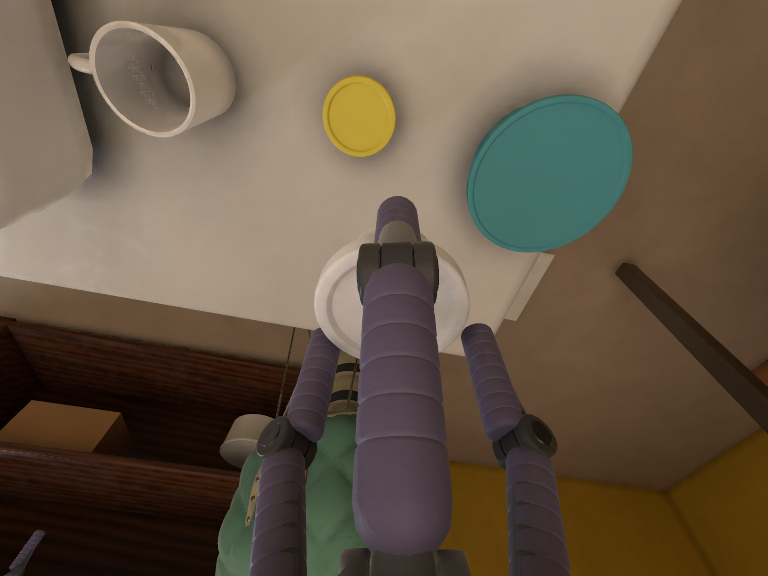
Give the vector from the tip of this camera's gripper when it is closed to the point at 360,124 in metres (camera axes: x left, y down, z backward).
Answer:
(0.030, -0.179, -0.213)

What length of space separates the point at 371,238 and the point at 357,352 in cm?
5.2

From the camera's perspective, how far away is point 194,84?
0.895ft

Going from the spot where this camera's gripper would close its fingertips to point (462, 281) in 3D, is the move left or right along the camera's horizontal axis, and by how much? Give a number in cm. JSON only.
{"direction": "right", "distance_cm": 2.2}

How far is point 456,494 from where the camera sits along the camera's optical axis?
2.084 m

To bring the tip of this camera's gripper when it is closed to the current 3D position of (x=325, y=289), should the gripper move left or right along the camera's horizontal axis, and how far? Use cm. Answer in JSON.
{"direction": "left", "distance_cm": 2.8}

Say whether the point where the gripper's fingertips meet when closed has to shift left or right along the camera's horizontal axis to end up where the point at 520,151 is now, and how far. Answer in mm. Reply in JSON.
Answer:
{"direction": "right", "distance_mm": 130}

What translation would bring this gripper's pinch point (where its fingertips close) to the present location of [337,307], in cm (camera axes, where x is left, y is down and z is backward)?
(2.5, -0.3, 0.0)

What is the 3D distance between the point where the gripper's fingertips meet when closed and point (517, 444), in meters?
0.058

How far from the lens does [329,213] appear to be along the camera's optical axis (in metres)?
0.434

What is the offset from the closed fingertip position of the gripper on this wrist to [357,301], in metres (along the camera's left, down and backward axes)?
(0.017, -0.006, 0.002)

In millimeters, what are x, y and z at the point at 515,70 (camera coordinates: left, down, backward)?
(-132, -218, -338)

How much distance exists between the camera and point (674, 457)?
214.8 centimetres

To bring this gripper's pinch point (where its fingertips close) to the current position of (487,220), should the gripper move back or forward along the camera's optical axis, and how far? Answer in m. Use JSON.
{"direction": "forward", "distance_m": 0.249}

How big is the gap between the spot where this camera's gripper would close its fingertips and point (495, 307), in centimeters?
41.7

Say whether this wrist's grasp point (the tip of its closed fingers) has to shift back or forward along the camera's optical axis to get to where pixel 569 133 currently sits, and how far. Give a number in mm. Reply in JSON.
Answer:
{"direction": "forward", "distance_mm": 194}

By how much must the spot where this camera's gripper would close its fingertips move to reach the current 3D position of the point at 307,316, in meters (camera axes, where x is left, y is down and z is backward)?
(0.128, 0.034, -0.405)

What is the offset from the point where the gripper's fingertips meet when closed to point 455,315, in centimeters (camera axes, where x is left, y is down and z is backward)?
(-2.1, 0.0, 0.2)

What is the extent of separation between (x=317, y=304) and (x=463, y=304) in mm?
55
